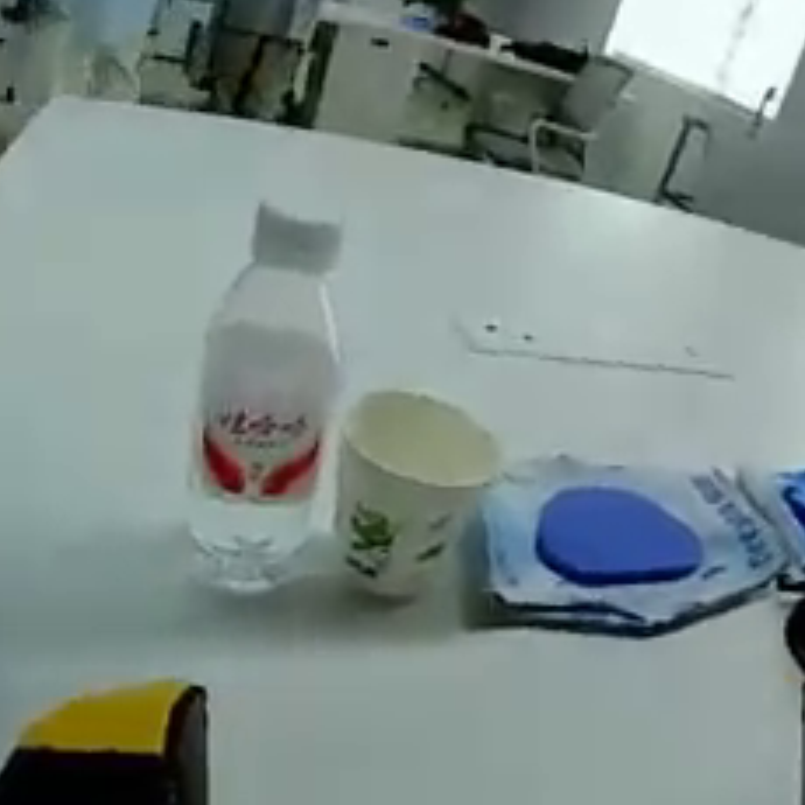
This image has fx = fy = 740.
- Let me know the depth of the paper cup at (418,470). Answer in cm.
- 31.6 centimeters.
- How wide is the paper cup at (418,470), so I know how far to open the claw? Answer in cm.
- 6.0 centimeters.
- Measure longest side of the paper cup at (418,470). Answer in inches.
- 3.5 inches.
